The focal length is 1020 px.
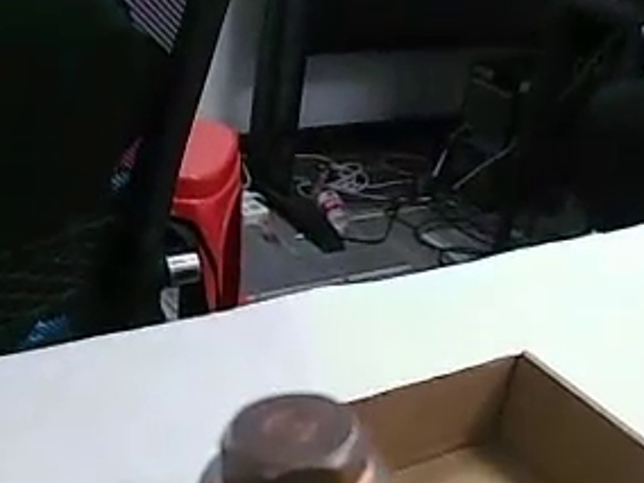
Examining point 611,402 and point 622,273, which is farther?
point 622,273

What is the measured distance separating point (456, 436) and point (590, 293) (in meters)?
0.210

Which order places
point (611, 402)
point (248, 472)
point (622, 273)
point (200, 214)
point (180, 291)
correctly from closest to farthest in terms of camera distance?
point (248, 472), point (611, 402), point (622, 273), point (180, 291), point (200, 214)

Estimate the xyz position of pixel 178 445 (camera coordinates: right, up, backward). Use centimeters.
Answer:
(-6.5, -9.3, -46.1)

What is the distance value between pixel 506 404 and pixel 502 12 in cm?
225.4

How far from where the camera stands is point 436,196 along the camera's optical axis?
2.618 m

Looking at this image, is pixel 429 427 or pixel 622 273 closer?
pixel 429 427

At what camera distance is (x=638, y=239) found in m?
0.721

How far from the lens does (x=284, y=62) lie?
2.319 metres

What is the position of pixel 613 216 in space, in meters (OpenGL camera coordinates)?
(0.512, 0.044, -1.788)

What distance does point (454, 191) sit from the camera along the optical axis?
2601 mm

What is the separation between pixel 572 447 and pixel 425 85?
232.5 cm

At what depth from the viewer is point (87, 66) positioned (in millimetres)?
657

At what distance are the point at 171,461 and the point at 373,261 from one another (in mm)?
1844

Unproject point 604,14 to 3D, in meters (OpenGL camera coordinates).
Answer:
(0.562, 0.450, -2.047)

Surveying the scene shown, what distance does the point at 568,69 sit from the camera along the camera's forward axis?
7.419 feet

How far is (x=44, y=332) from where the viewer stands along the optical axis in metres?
0.826

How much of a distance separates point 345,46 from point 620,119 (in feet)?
2.882

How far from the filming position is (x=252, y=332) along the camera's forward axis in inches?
21.80

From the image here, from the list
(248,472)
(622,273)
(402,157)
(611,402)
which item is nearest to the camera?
(248,472)

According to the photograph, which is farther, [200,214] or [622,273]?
[200,214]

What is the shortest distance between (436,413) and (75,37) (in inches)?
13.12

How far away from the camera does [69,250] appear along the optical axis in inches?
31.34
